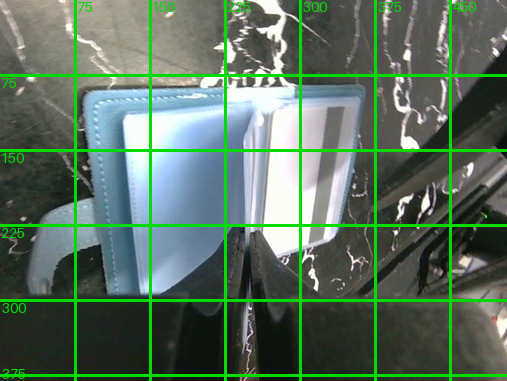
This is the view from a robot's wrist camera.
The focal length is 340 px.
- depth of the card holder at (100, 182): 14 centimeters
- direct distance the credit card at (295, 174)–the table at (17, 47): 13 centimeters
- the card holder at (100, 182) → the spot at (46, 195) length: 2 centimeters
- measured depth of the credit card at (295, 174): 19 centimeters
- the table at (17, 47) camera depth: 11 centimeters
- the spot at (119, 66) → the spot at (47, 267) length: 8 centimeters
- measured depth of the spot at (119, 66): 13 centimeters
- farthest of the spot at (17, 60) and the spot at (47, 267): The spot at (47, 267)
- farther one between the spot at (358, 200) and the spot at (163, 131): The spot at (358, 200)
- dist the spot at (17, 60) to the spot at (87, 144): 3 centimeters
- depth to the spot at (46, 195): 13 centimeters
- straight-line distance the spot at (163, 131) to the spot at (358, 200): 17 centimeters
